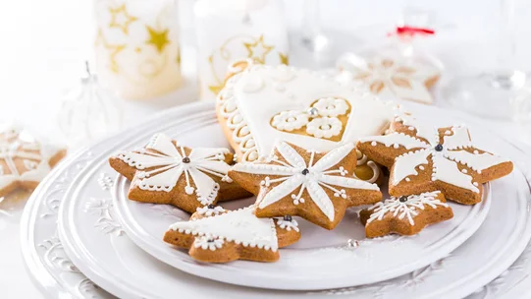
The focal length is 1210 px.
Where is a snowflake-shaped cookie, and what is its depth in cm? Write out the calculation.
Pixel: (434, 160)
Edges: (359, 141), (506, 174)
Size in the image = √((506 - 359)² + (174 - 141)²) = 151 px
Actual size ≈ 8.5 cm
Depth = focal length × actual size / size in the image = 1210 × 8.5 / 151 = 68.1 cm
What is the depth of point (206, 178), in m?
0.68
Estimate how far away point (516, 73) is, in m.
0.92
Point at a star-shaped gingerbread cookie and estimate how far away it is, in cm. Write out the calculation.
Pixel: (305, 184)
Edges: (229, 174), (380, 192)
Size in the image = √((380 - 229)² + (192 - 174)²) = 152 px
Actual size ≈ 8.2 cm
Depth = focal length × actual size / size in the image = 1210 × 8.2 / 152 = 65.3 cm
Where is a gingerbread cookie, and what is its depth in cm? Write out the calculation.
Pixel: (295, 112)
Edges: (217, 102), (388, 122)
Size in the image = √((388 - 217)² + (122 - 102)²) = 172 px
Actual size ≈ 10.4 cm
Depth = focal length × actual size / size in the image = 1210 × 10.4 / 172 = 73.2 cm
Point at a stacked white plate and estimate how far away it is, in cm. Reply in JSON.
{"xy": [308, 273], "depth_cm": 60.4}
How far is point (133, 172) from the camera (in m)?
0.68
